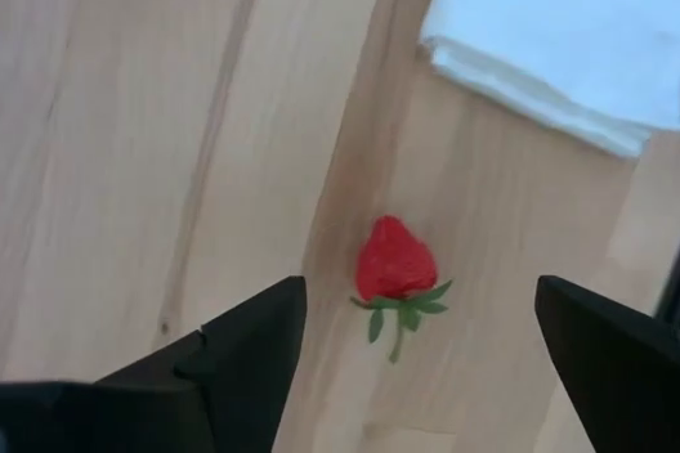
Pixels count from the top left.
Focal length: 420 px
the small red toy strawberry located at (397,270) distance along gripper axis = 1.5 in.
